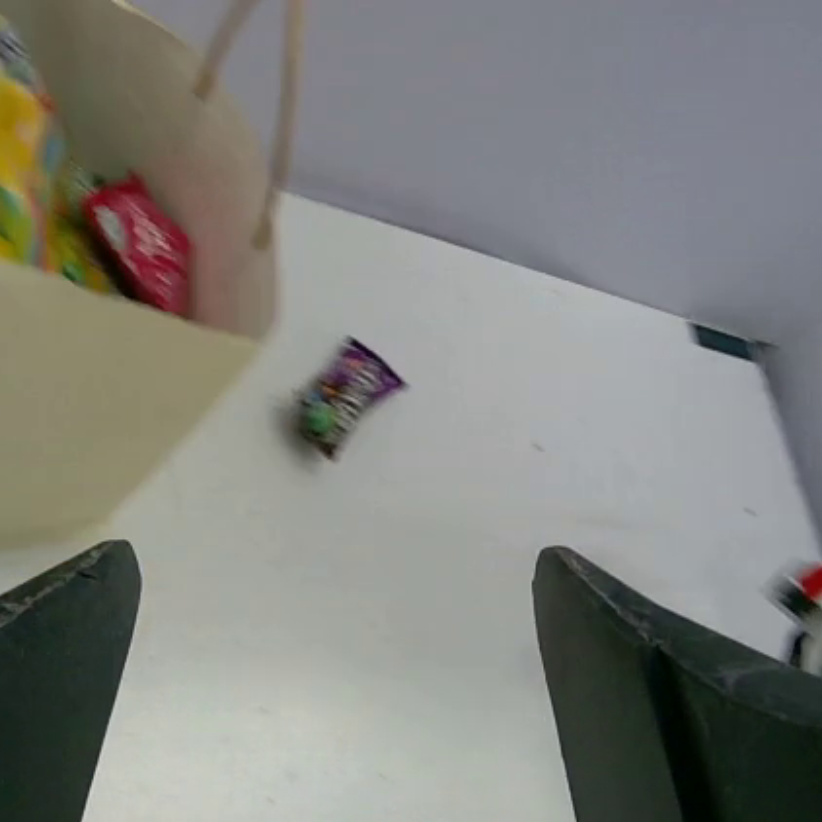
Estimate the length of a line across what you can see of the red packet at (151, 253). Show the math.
Real size ~ 6.8 cm
Endpoints: (108, 185), (188, 311)
Size in pixels = sqrt((188 - 108)**2 + (311 - 185)**2) = 149 px
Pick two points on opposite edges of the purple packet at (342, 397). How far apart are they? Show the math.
Real size ~ 4.7 cm
Endpoints: (320, 375), (360, 415)
Size in pixels = sqrt((360 - 320)**2 + (415 - 375)**2) = 57 px
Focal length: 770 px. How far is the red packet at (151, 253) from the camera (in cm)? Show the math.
Depth = focal length * real size / size in pixels = 770 * 6.8 / 149 = 35.1 cm
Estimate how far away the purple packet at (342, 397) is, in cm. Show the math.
Depth = focal length * real size / size in pixels = 770 * 4.7 / 57 = 63.5 cm
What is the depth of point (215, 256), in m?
0.346
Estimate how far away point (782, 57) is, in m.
0.609
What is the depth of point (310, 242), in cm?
68.3
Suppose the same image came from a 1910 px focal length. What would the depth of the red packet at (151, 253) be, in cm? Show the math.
Depth = focal length * real size / size in pixels = 1910 * 6.8 / 149 = 87.2 cm
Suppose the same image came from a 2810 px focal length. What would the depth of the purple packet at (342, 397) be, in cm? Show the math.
Depth = focal length * real size / size in pixels = 2810 * 4.7 / 57 = 231.7 cm
